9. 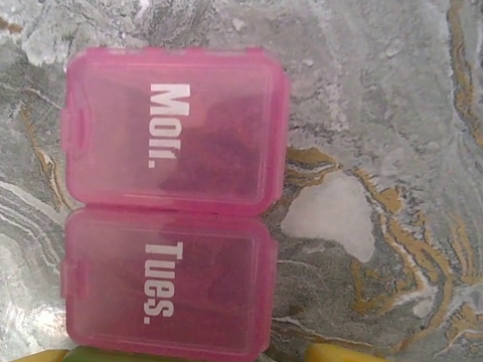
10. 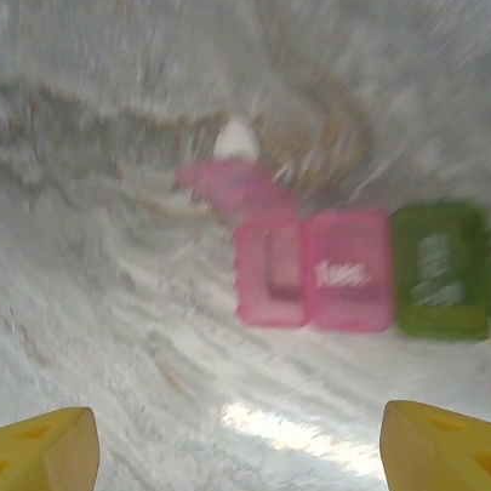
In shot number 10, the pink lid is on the right.
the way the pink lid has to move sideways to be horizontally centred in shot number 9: right.
